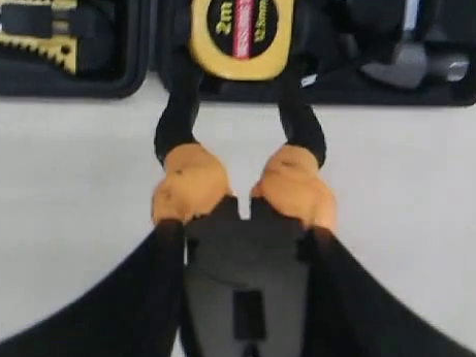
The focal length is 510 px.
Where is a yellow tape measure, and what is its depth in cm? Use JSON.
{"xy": [243, 22], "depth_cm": 26.8}
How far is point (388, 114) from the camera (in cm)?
36.2
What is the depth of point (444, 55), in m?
0.314
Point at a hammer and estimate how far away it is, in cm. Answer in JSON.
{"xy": [413, 52], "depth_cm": 30.6}
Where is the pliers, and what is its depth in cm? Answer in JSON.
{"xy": [193, 177], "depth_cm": 12.2}
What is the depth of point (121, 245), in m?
0.302
